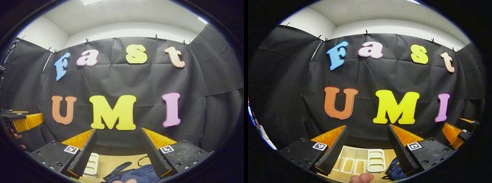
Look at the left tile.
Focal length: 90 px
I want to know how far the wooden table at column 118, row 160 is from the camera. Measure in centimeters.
51.7
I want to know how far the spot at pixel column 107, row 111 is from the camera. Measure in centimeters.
60.2
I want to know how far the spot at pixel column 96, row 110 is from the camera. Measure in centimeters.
60.8
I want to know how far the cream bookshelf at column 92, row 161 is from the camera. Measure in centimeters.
31.5
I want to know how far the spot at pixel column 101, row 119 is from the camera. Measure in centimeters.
59.9
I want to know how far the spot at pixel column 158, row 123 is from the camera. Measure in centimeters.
55.1
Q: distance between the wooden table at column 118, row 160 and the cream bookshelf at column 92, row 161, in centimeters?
32.9
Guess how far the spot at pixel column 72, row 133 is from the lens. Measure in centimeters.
55.9
